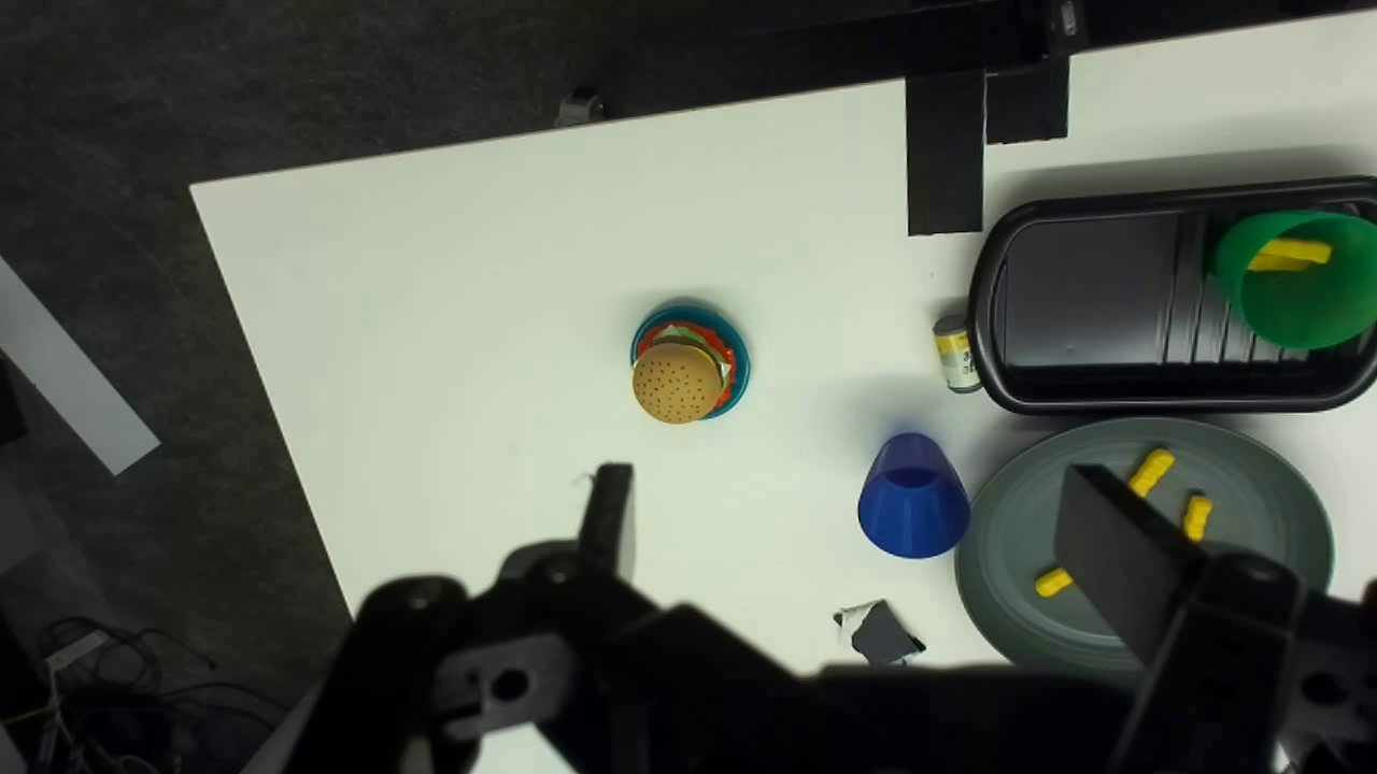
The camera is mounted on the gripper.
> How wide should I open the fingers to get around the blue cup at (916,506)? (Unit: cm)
7.8
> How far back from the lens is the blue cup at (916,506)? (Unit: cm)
56.8
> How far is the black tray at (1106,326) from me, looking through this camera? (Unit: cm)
55.9
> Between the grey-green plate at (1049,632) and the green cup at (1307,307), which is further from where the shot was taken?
grey-green plate
